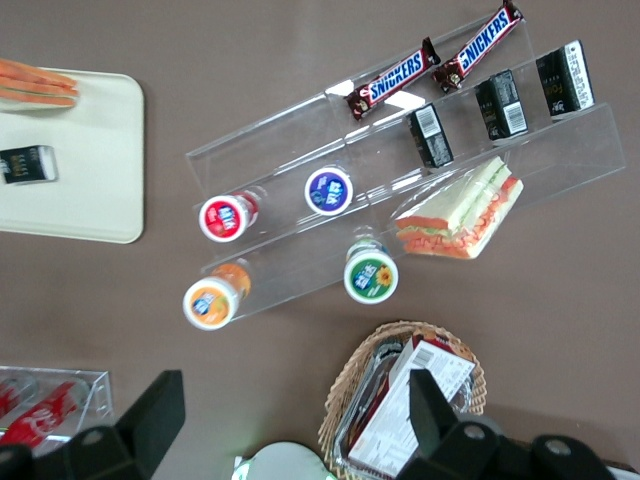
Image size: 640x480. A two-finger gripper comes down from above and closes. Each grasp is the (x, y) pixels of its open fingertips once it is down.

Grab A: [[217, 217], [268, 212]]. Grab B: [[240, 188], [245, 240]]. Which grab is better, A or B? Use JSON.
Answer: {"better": "B", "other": "finger_hits_object"}

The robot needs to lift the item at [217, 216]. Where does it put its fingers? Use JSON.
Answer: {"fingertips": [[218, 187], [242, 243]]}

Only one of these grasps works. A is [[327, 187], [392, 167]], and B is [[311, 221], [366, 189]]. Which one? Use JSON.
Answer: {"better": "B", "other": "finger_hits_object"}

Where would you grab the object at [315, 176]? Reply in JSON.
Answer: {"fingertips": [[305, 171], [354, 209]]}

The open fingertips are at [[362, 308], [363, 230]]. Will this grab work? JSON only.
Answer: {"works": true}

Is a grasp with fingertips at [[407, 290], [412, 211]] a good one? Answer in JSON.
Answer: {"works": false, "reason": "slips"}

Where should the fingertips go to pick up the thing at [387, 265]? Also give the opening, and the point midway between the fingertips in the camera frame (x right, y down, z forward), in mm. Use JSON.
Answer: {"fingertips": [[335, 277], [403, 263]], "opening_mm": 75, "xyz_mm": [49, 33, 424]}

